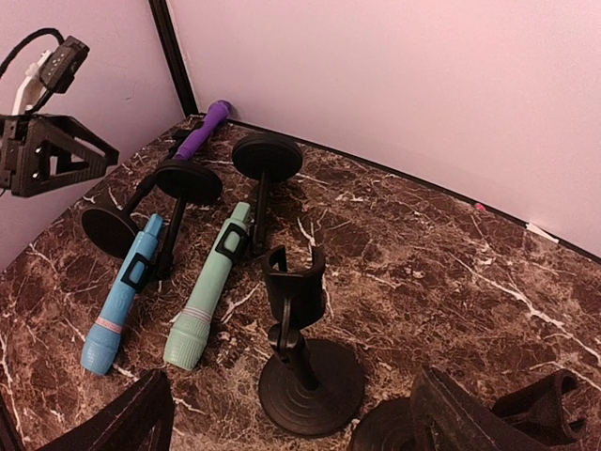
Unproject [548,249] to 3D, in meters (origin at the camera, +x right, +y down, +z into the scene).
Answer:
(0.392, 0.036, 0.382)

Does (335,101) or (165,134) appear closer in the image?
(335,101)

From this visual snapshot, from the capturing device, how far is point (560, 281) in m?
0.345

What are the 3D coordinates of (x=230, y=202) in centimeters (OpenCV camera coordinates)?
(-10.1, -3.9, 52.7)

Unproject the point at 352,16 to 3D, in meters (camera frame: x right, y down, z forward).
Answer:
(0.092, -0.316, 0.409)

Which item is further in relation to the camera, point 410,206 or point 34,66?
point 410,206

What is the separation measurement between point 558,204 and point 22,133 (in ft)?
2.234

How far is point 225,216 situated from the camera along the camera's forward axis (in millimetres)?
506

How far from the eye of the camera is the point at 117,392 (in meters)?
0.323

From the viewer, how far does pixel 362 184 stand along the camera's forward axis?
517mm

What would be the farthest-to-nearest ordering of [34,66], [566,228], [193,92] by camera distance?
1. [193,92]
2. [566,228]
3. [34,66]

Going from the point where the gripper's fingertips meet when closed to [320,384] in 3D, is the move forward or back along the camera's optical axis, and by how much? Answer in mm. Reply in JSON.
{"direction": "forward", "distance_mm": 207}

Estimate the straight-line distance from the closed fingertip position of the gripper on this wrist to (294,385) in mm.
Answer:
237

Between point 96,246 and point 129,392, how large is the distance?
1.694 ft

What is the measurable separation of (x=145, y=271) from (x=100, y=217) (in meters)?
0.105

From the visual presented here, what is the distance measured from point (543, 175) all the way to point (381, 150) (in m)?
0.285

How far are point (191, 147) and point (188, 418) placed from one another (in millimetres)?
465

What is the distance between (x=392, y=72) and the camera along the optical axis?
0.439m

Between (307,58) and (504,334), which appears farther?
(307,58)

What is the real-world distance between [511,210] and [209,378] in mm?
517

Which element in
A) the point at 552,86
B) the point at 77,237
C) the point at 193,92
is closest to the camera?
the point at 552,86

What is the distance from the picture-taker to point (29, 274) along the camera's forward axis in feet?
1.536

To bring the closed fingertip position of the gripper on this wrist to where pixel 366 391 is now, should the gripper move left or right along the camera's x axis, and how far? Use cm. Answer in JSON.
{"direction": "right", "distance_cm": 8.0}

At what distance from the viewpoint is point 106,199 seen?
58.3cm

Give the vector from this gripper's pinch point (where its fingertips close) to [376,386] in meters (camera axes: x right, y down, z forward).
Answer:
(0.090, 0.120, 0.214)

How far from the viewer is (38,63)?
0.660 ft

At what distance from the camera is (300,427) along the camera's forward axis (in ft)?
0.908
